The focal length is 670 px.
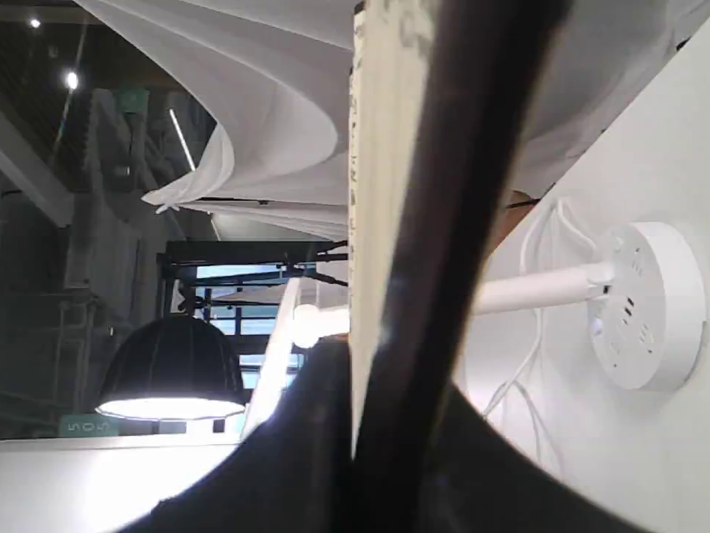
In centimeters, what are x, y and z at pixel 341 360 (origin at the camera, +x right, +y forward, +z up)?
(-0.2, 10.7, -1.5)

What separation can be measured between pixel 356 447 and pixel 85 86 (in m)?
5.631

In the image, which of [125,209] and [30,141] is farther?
[125,209]

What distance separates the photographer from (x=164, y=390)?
11.608 feet

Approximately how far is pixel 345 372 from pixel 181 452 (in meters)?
4.487

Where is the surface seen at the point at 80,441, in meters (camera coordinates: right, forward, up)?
(-1.684, 4.271, -1.069)

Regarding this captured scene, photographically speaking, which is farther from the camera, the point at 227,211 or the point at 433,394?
the point at 227,211

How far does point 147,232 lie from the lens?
21.338 ft

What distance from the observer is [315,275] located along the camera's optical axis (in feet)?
8.699

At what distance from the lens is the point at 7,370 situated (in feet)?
15.221

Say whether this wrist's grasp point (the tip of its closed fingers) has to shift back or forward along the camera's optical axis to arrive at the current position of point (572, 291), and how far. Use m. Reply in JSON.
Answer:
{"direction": "forward", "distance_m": 0.479}

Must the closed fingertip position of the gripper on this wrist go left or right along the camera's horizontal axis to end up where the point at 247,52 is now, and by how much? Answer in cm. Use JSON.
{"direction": "left", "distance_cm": 30.4}

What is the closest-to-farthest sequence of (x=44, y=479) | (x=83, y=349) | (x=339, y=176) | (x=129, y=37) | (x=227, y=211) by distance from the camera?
(x=129, y=37) < (x=339, y=176) < (x=227, y=211) < (x=44, y=479) < (x=83, y=349)

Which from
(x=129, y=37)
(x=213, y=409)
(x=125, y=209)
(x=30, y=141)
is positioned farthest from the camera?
(x=125, y=209)

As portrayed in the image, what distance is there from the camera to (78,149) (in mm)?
5416

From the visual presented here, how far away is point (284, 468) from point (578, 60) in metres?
2.042

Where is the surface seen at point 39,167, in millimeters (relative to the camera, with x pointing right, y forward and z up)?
(-2249, 4867, 708)

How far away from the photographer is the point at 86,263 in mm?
5546

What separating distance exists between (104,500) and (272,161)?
265.4cm

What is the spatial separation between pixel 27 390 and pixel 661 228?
512.0cm

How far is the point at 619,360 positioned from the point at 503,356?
1.466 feet

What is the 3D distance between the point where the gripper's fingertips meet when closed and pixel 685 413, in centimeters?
51.1

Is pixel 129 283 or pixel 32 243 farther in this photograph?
pixel 129 283

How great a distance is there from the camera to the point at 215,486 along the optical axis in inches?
2.83

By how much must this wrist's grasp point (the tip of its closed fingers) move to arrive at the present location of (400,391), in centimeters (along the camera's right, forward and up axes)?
(0.2, -4.3, 0.9)

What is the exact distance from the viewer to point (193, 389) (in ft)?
11.659

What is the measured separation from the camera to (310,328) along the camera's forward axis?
0.526 m
